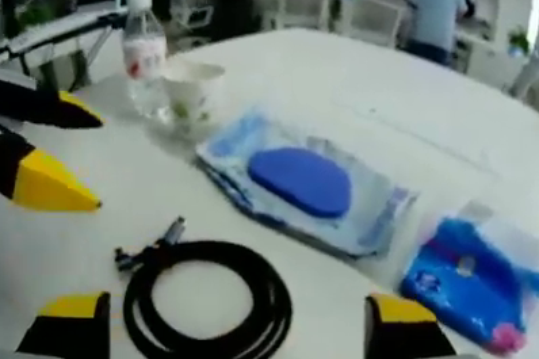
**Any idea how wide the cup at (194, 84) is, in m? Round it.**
around 0.06m

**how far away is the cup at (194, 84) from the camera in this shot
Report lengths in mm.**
around 293mm

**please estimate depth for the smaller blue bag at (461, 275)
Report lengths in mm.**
around 159mm

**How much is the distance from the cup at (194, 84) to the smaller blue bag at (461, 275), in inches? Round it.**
around 12in

